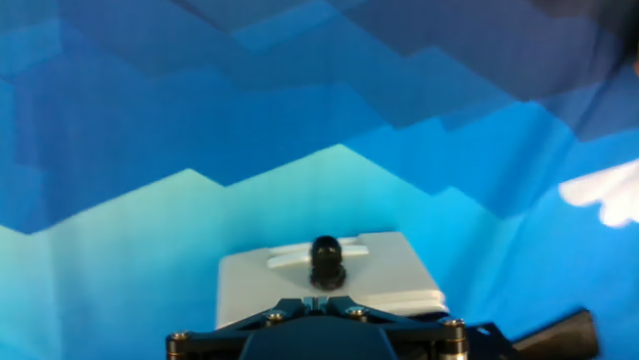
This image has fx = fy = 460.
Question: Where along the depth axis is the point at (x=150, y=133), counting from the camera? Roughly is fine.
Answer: Estimated at 36cm.

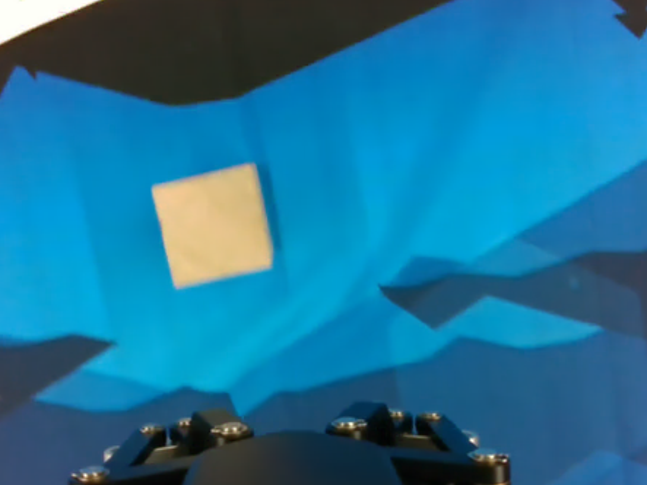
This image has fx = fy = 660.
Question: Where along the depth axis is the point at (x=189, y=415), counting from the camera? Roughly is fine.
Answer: Estimated at 45cm.

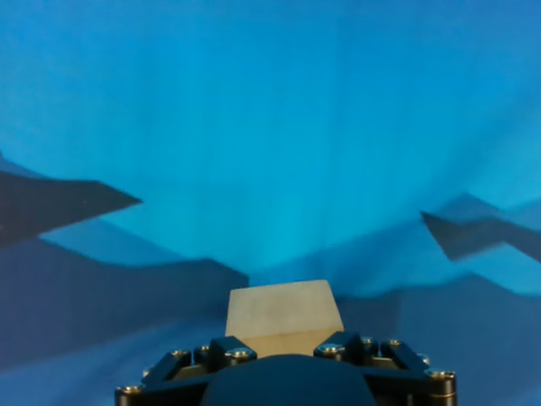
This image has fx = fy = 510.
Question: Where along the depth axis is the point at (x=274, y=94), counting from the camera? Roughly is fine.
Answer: Estimated at 29cm.

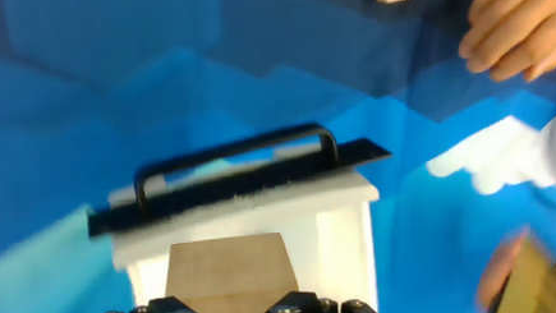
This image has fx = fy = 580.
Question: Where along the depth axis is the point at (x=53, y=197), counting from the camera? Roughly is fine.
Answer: Estimated at 50cm.

